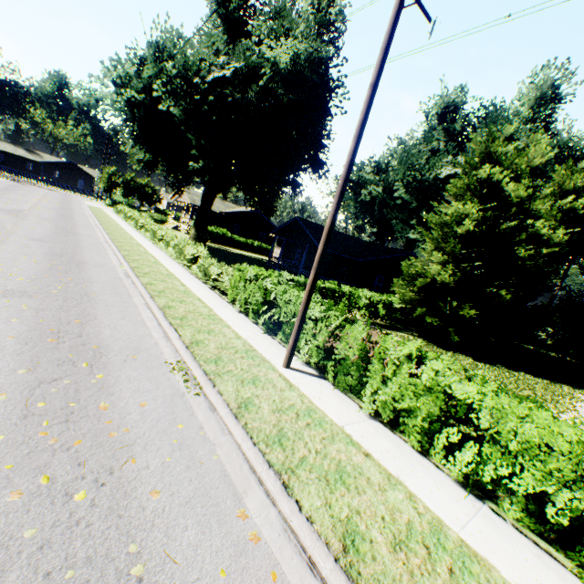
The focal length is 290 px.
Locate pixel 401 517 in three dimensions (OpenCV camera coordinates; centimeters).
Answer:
(148, 306, 395)

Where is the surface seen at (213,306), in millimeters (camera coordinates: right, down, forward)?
(-2964, 537, 11094)

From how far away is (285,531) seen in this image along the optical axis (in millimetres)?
3414

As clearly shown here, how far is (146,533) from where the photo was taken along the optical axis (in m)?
2.96

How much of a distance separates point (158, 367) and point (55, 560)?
144 inches

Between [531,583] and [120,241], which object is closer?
[531,583]

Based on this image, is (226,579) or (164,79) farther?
(164,79)

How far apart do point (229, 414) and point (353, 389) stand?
3.30m

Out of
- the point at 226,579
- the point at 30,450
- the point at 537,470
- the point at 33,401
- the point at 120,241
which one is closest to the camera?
the point at 226,579

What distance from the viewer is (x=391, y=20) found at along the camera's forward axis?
20.6 feet

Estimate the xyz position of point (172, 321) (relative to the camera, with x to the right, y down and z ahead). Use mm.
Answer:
(-3406, 848, 8352)

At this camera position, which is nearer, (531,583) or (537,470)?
(531,583)

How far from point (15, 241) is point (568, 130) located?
60.4m

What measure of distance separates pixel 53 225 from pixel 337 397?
2050 centimetres

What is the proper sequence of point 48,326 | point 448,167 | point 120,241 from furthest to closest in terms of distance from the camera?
1. point 448,167
2. point 120,241
3. point 48,326

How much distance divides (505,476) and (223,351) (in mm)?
6289

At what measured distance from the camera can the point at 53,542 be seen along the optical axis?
2656 millimetres

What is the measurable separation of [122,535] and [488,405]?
207 inches

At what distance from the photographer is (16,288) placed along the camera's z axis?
7.66 meters

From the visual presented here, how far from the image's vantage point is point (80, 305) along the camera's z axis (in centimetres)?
786

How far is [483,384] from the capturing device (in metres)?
5.48

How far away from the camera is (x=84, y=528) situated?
112 inches

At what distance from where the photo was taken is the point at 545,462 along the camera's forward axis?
4.21 meters
